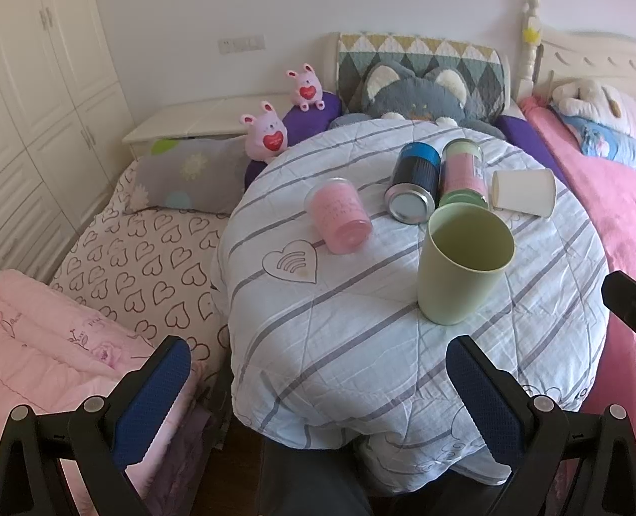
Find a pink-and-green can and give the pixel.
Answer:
[464,178]

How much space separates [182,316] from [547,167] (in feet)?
3.75

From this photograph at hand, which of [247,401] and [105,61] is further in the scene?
[105,61]

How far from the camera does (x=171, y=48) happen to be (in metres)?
1.25

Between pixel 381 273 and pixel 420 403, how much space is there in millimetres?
146

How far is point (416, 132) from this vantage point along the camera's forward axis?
541mm

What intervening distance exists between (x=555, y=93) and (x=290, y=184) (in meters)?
1.23

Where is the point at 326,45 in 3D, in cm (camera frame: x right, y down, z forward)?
(3.5, -86.5, 104.5)

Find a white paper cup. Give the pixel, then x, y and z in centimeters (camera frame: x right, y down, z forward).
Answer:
[524, 196], at (27.9, -8.2, 34.4)

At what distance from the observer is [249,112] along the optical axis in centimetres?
127.4

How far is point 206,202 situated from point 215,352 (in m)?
0.58

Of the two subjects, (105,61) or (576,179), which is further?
(105,61)

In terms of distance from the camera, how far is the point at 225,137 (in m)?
1.19

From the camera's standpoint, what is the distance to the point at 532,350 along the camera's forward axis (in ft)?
0.81

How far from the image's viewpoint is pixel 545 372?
0.23m

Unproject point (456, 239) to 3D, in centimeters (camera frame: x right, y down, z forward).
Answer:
(13.2, -1.7, 27.4)

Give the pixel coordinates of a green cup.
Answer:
[464,266]

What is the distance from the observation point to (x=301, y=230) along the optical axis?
15.10 inches

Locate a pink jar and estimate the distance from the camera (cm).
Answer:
[341, 216], 32.7 cm

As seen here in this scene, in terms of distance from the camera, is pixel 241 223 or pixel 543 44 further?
pixel 543 44

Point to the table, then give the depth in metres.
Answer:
(373, 371), 0.264 metres

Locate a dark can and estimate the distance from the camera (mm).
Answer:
(416, 191), 343 mm

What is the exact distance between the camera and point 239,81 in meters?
1.37
